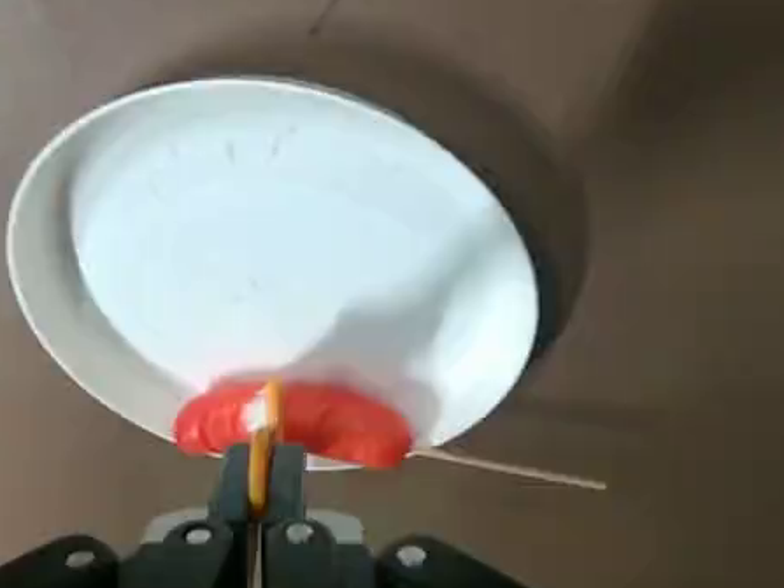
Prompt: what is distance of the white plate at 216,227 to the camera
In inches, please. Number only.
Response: 9.2

